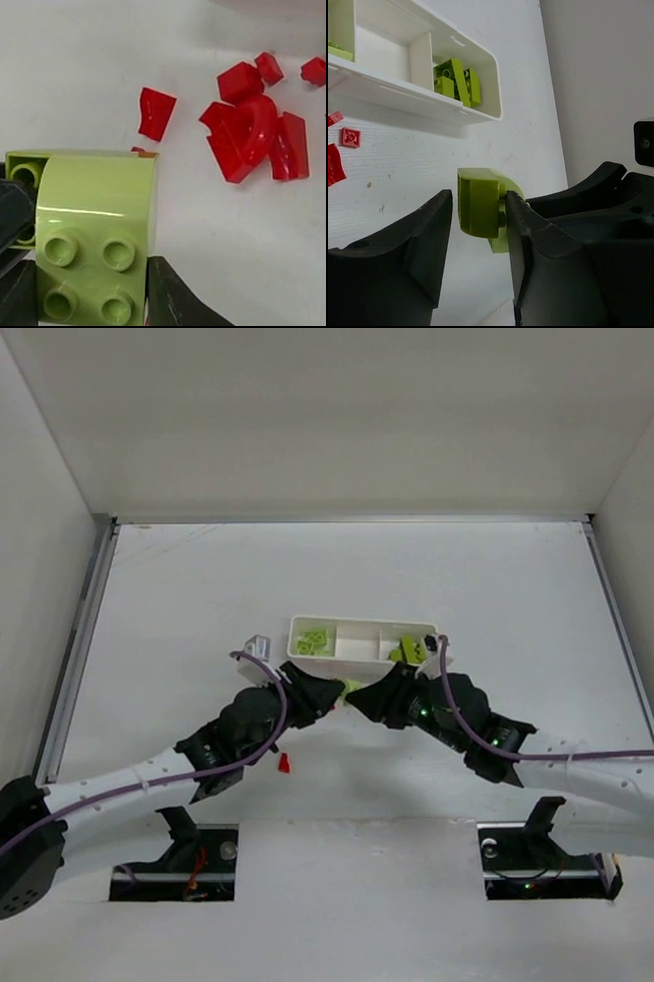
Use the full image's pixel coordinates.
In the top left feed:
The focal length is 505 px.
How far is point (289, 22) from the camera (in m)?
0.279
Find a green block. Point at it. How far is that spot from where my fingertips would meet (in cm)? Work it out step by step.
Where the fingertips would meet: at (94, 268), depth ~ 14.9 cm
Green block: at (91, 238), depth ~ 13.7 cm
Forward = object depth - fingertip depth = 13.7 - 14.9 = -1.2 cm
Right of the fingertips ~ 0.0 cm
Down from the fingertips ~ -1.0 cm
Total distance = sqrt(forward**2 + right**2 + down**2) = sqrt((-1.2)**2 + 0.0**2 + (-1.0)**2) = 1.6 cm
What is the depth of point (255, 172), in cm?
28.4
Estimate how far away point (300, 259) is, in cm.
25.7
